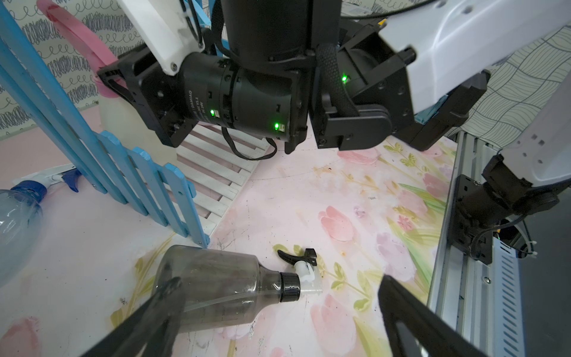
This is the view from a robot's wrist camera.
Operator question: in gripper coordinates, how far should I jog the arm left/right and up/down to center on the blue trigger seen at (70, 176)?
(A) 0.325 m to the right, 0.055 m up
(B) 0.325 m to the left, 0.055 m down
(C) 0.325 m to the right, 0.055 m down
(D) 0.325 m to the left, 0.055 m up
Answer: B
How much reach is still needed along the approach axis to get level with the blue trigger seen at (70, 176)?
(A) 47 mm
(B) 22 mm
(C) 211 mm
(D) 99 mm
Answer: C
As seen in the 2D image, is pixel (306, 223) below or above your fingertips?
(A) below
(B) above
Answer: B
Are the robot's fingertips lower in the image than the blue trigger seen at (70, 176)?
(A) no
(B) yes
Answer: B
